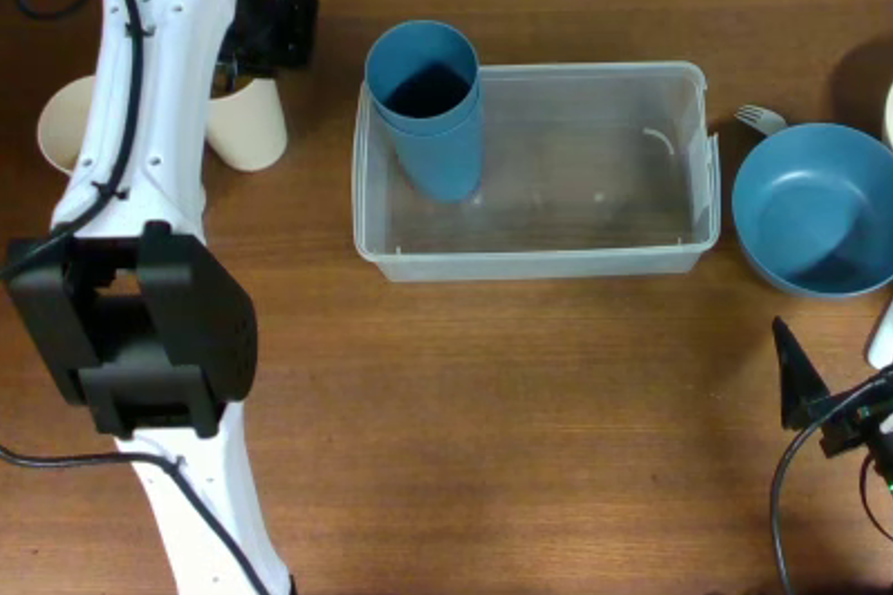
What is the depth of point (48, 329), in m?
0.511
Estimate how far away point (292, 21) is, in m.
0.765
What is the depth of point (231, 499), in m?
0.610
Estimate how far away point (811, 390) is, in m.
0.696
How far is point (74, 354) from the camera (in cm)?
52.3
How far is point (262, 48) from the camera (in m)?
0.752
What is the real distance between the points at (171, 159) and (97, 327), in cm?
10.1
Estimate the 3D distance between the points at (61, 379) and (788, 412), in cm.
47.4
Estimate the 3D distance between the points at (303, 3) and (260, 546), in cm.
38.8
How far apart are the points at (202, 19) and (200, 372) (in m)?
0.194
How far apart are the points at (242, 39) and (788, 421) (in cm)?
47.3
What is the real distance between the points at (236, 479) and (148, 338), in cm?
12.7
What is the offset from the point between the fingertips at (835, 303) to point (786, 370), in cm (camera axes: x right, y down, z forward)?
-4.1, 4.7, -1.8
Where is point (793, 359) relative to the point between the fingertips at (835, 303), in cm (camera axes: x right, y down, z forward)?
-4.2, 3.5, -4.6
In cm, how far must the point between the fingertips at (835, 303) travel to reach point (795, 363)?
7.5
